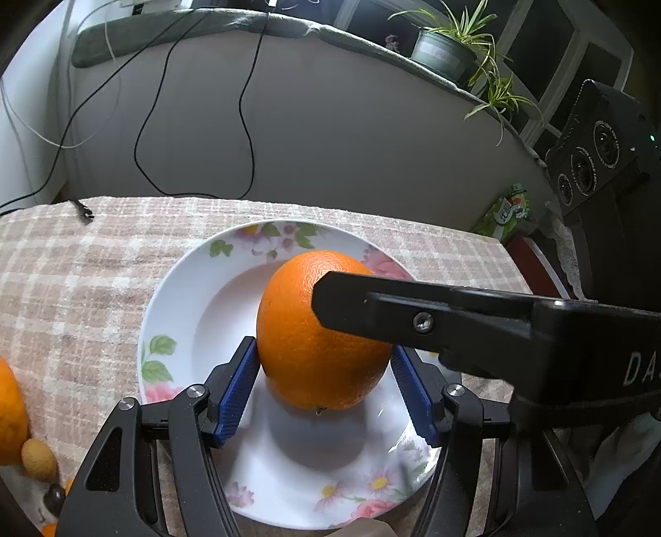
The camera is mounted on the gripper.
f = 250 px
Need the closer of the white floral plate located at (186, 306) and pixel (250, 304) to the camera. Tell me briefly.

Going with the white floral plate located at (186, 306).

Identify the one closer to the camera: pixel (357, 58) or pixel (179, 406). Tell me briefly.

Pixel (179, 406) is closer.

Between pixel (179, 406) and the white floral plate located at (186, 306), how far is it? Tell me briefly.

~6 centimeters

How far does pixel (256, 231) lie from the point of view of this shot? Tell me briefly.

The depth is 16 centimeters.

